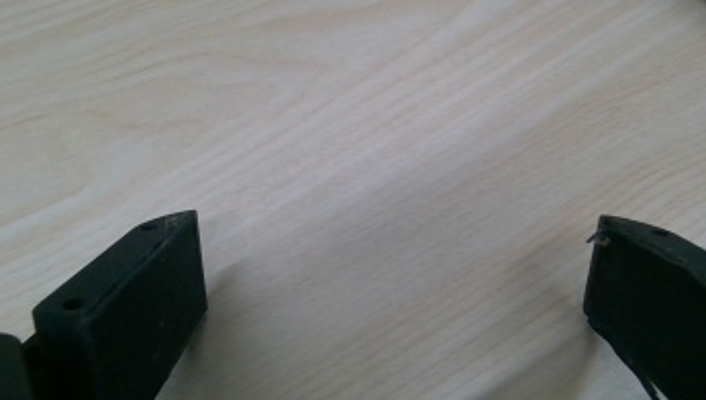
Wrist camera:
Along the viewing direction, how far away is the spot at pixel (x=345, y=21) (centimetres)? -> 14.2 centimetres
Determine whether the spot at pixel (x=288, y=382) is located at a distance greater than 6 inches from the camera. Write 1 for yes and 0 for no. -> 0
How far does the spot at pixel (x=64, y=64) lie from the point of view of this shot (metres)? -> 0.134 metres
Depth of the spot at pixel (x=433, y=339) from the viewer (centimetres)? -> 10.0 centimetres
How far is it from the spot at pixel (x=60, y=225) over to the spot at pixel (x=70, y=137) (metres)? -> 0.026 metres
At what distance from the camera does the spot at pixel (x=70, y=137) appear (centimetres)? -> 12.3 centimetres
